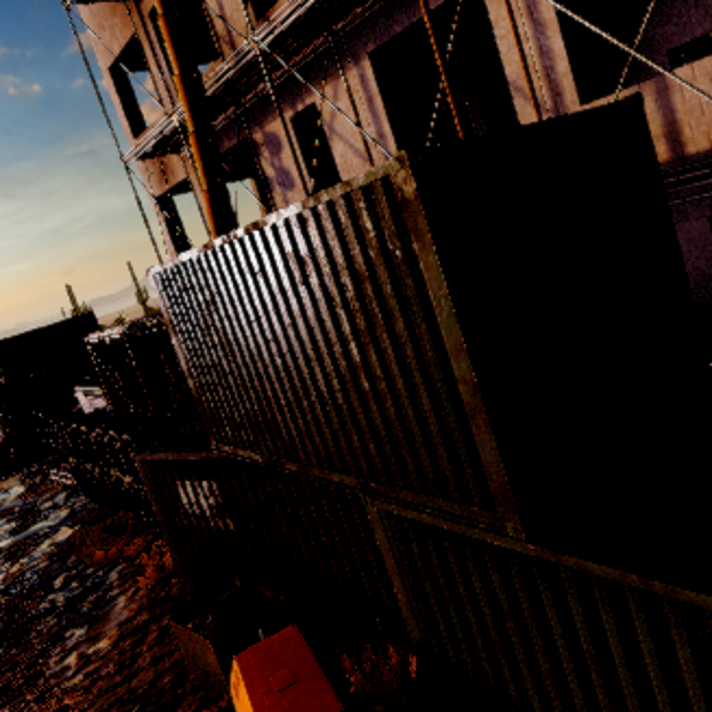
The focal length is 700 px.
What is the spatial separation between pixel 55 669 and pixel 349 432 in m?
8.13

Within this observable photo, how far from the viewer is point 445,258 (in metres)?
4.26

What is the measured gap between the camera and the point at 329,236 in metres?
5.31

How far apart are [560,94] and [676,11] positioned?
8.52 meters

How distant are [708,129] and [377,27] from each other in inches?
240

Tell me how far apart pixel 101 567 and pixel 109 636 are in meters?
3.53

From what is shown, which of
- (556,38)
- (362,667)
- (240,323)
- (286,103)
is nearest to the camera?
(240,323)

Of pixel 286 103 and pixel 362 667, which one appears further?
pixel 286 103

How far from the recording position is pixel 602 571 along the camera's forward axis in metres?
3.98

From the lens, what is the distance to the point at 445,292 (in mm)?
4311

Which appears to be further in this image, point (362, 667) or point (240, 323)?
point (362, 667)

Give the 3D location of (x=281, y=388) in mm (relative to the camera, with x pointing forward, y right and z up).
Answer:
(7124, -700, -307)

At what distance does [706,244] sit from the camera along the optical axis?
53.6 ft

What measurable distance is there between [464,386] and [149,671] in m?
7.84

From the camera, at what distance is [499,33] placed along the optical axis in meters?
9.56

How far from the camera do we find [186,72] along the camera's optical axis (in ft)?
39.4

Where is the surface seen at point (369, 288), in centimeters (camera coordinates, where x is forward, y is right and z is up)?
(505, 12, 50)

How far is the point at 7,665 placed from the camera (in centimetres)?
1239

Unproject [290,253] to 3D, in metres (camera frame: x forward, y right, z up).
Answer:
(5.87, -0.51, 0.87)

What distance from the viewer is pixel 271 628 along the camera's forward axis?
8975 millimetres

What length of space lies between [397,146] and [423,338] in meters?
8.32

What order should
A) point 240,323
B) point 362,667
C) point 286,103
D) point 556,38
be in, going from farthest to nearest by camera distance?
point 286,103, point 556,38, point 362,667, point 240,323

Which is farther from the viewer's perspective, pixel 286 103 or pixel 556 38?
pixel 286 103
